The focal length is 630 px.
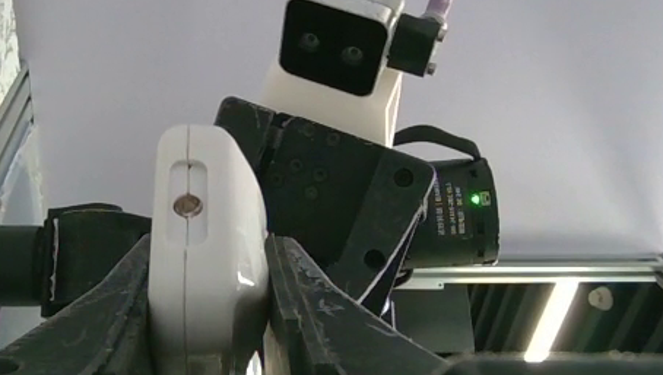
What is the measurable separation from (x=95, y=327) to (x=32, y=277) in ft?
1.302

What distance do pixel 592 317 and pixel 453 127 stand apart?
263.8cm

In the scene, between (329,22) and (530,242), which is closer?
(329,22)

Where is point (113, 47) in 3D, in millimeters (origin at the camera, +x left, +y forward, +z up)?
(252, 693, 162)

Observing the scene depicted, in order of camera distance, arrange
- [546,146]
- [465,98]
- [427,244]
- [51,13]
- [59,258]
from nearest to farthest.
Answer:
[427,244] < [59,258] < [51,13] < [465,98] < [546,146]

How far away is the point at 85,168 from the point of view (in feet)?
2.528

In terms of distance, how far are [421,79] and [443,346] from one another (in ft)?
1.660

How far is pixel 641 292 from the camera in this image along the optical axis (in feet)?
9.391

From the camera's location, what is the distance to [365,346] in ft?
0.276

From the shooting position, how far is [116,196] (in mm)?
804

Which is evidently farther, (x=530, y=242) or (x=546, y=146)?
(x=530, y=242)

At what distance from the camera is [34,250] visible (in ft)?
1.432

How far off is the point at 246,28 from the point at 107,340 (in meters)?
0.673

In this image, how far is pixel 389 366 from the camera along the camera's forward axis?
76mm

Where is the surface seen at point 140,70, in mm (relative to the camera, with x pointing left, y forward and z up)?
(226, 717, 139)

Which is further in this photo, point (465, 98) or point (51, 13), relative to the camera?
point (465, 98)

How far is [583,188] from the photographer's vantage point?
0.953m

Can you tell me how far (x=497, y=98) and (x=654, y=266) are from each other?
0.420 meters

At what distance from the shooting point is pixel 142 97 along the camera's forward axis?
0.736m

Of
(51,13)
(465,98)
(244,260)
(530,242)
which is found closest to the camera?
(244,260)

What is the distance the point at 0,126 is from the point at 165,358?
0.562 meters

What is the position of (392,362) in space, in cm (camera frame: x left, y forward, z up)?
(-0.7, 7.8, -2.1)

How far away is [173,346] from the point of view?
9.9 cm
